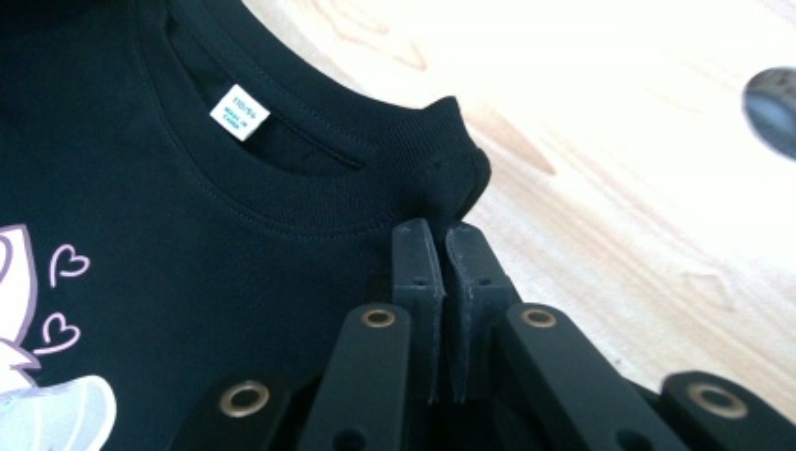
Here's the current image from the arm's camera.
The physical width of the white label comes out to 14 mm.
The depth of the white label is 125 mm.
